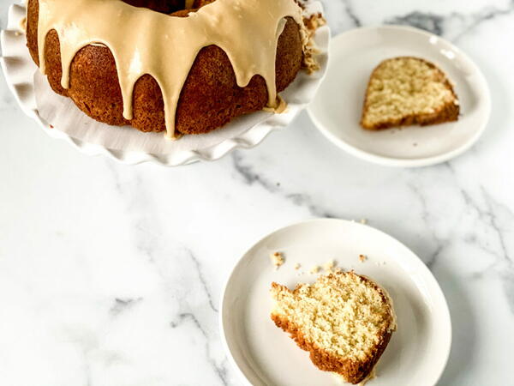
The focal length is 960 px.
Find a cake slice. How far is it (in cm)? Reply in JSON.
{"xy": [408, 95], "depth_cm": 89.4}
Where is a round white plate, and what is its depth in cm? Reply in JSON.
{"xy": [404, 141], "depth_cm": 87.6}
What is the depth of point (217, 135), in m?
0.770
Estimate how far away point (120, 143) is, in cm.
76.0
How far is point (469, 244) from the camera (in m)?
0.822
